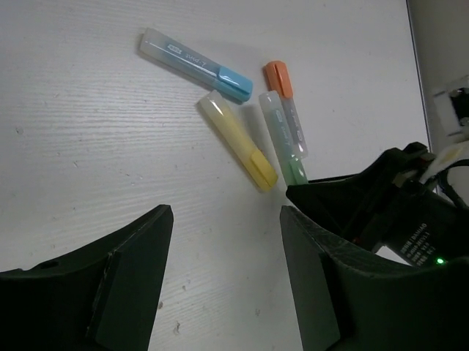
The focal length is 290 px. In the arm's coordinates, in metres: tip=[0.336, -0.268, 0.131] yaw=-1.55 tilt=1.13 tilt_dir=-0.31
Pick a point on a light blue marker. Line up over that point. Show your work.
Light blue marker: at (157, 44)
Spot straight below the gripper: (152, 215)
Gap right in the image ≈ -0.007 m
Gap up in the image ≈ 0.148 m
Image right, in the arm's axes = (cos(yaw), sin(yaw)) = (cos(-1.55), sin(-1.55)) = (0.021, -1.000)
Image up, in the arm's axes = (-sin(yaw), cos(yaw)) = (1.000, 0.021)
Move = gap right * image right + gap up * image up = -0.007 * (0.021, -1.000) + 0.148 * (1.000, 0.021) = (0.148, 0.010) m
Goal = tip + move = (0.336, -0.268) + (0.148, 0.010) = (0.484, -0.258) m
Distance to move = sqrt(0.148^2 + 0.010^2) = 0.148 m
Lined up to begin with (within 0.02 m)? 0.148 >= 0.02, so no
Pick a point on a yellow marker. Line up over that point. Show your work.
Yellow marker: at (214, 104)
Spot straight below the gripper: (152, 215)
Gap right in the image ≈ 0.052 m
Gap up in the image ≈ 0.108 m
Image right, in the arm's axes = (cos(yaw), sin(yaw)) = (cos(-1.55), sin(-1.55)) = (0.021, -1.000)
Image up, in the arm's axes = (-sin(yaw), cos(yaw)) = (1.000, 0.021)
Move = gap right * image right + gap up * image up = 0.052 * (0.021, -1.000) + 0.108 * (1.000, 0.021) = (0.109, -0.050) m
Goal = tip + move = (0.336, -0.268) + (0.109, -0.050) = (0.445, -0.318) m
Distance to move = sqrt(0.109^2 + (-0.050)^2) = 0.120 m
Lined up to begin with (within 0.02 m)? 0.120 >= 0.02, so no
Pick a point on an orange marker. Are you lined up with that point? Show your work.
Orange marker: at (275, 69)
Spot straight below the gripper: (152, 215)
Gap right in the image ≈ 0.126 m
Gap up in the image ≈ 0.163 m
Image right, in the arm's axes = (cos(yaw), sin(yaw)) = (cos(-1.55), sin(-1.55)) = (0.021, -1.000)
Image up, in the arm's axes = (-sin(yaw), cos(yaw)) = (1.000, 0.021)
Move = gap right * image right + gap up * image up = 0.126 * (0.021, -1.000) + 0.163 * (1.000, 0.021) = (0.166, -0.123) m
Goal = tip + move = (0.336, -0.268) + (0.166, -0.123) = (0.502, -0.391) m
Distance to move = sqrt(0.166^2 + (-0.123)^2) = 0.207 m
Lined up (within 0.02 m)? 0.207 >= 0.02, so no
